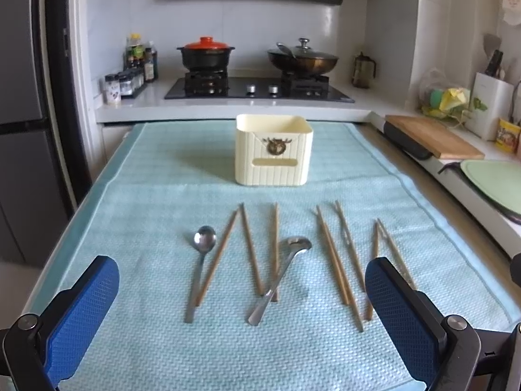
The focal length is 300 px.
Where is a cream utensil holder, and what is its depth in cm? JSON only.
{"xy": [273, 146], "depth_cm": 60.5}
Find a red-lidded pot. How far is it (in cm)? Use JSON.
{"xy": [207, 54], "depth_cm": 113.2}
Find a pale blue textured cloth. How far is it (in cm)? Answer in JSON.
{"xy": [154, 376], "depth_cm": 26.9}
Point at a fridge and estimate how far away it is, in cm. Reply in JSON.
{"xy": [3, 163], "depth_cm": 96.8}
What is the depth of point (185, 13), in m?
1.33
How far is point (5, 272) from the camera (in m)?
1.20
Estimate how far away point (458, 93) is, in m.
0.86
